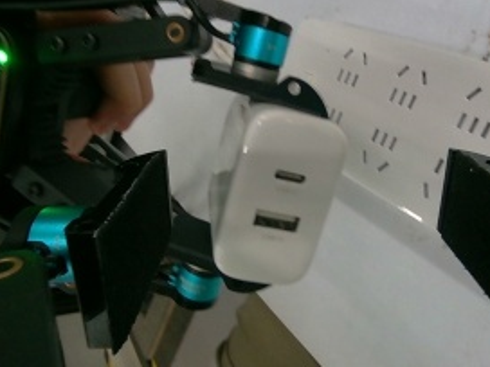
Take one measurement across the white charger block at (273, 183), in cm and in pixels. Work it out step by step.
Physical size ≈ 4.0 cm
Endpoints: (250, 279), (292, 110)
Size in pixels = √((292 - 250)² + (279 - 110)²) = 174 px
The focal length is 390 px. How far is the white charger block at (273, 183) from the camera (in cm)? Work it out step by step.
Depth = focal length × physical size / size in pixels = 390 × 4.0 / 174 = 9.0 cm
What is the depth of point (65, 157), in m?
0.124
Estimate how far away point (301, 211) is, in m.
0.087
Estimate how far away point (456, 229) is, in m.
0.110
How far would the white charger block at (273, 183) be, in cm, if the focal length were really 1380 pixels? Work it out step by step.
Depth = focal length × physical size / size in pixels = 1380 × 4.0 / 174 = 31.7 cm
